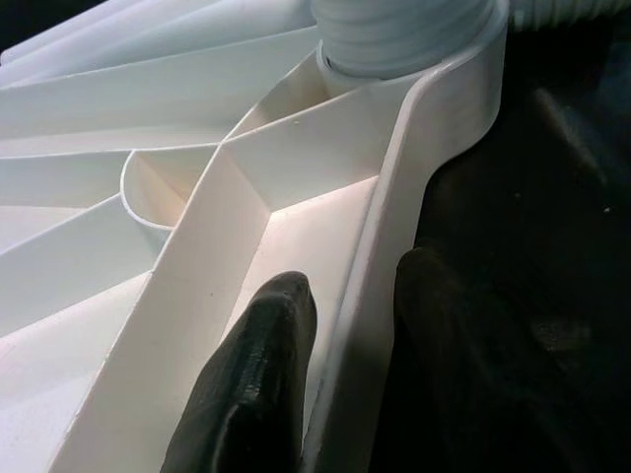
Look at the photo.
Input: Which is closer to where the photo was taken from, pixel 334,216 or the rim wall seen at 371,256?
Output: The rim wall seen at 371,256.
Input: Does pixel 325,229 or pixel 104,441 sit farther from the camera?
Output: Pixel 325,229.
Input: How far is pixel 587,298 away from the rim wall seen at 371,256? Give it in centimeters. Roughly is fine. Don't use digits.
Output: Five centimetres.
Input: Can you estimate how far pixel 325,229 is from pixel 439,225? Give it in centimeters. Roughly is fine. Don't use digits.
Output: Four centimetres.
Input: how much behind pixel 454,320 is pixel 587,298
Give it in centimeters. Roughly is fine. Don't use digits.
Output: Two centimetres.
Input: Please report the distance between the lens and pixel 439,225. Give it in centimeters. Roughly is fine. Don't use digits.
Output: Twelve centimetres.
